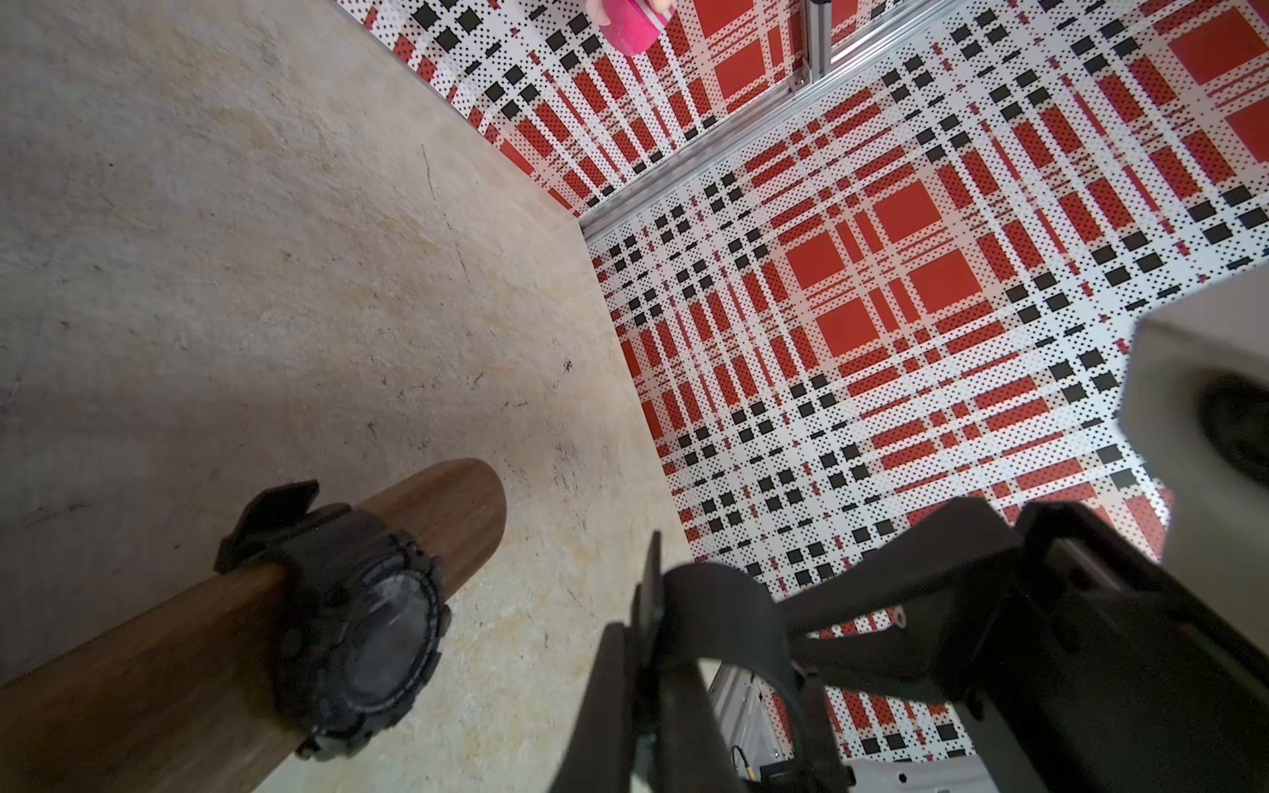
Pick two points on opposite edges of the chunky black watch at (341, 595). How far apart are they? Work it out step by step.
Physical span ≈ 7.9 cm
Edges: (292, 484), (397, 722)
Apparent span = √((397 - 292)² + (722 - 484)²) = 260 px
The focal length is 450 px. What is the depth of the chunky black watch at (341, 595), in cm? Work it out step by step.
Distance from the camera = focal length · physical span / apparent span = 450 · 7.9 / 260 = 13.7 cm
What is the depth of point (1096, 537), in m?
0.12
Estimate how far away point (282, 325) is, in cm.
24.8
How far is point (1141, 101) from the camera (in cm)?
59.6
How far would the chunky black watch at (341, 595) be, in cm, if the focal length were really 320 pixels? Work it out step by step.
Distance from the camera = focal length · physical span / apparent span = 320 · 7.9 / 260 = 9.7 cm
